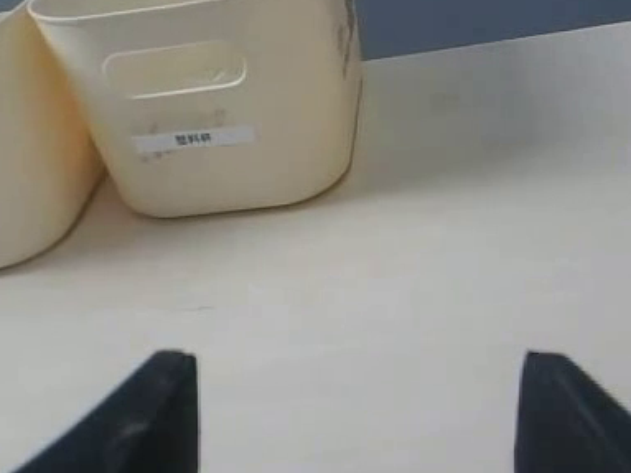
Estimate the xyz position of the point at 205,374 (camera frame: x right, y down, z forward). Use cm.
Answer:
(-5.3, 6.7, 40.4)

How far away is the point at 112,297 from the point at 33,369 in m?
0.059

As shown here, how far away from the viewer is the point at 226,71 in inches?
20.17

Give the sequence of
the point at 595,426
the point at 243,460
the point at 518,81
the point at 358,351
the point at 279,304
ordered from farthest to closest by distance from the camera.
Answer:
the point at 518,81
the point at 279,304
the point at 358,351
the point at 243,460
the point at 595,426

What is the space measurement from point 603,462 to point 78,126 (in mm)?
501

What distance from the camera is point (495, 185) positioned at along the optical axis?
486 mm

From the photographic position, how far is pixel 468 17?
948 millimetres

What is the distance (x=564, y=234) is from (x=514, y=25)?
0.582 meters

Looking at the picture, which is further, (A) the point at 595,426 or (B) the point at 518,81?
(B) the point at 518,81

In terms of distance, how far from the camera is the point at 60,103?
514mm

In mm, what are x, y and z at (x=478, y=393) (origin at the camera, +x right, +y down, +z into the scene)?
(72, 69, 358)

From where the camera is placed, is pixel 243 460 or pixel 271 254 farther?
pixel 271 254

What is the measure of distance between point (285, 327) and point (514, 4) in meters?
0.653

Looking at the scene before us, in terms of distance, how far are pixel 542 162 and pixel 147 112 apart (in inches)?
9.44

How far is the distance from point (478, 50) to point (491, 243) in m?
0.263

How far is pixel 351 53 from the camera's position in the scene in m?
0.573

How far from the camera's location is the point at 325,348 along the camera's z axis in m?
0.401

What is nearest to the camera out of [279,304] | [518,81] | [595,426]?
[595,426]

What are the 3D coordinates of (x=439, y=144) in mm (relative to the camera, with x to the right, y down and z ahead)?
(83, -62, 540)

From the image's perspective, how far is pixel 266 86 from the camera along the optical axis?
1.487ft

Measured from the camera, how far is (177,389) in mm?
105

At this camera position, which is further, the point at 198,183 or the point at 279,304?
the point at 198,183

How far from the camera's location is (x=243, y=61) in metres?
0.450
